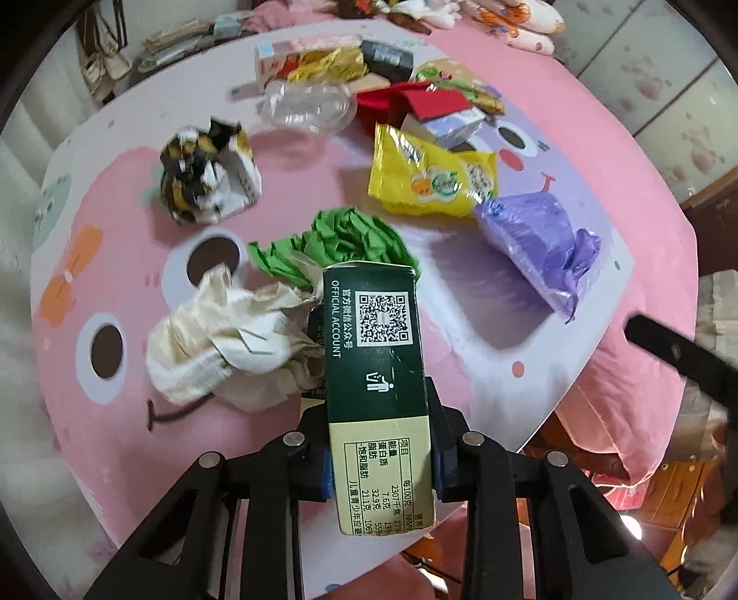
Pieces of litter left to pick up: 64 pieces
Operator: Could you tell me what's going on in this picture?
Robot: A black gripper holds a small carton over a table with a cartoon-face design, where crumpled paper, wrappers and other packaging are scattered.
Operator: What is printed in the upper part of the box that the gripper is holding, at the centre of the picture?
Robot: It is a black and white QR code.
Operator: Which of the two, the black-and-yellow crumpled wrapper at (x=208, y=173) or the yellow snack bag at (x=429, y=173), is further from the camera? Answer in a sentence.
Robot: The yellow snack bag is the farther one.
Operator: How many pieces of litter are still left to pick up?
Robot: 64 pieces
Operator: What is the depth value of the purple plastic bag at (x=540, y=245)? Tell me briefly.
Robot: 0.200 m.
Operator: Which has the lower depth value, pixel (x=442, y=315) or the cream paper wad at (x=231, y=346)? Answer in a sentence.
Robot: It's the cream paper wad at (x=231, y=346).
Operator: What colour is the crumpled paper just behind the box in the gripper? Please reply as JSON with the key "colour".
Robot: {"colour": "green"}
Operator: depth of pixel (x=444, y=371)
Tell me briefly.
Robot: Maybe 0.204 m.
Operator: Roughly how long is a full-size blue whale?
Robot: About 25 to 30 metres
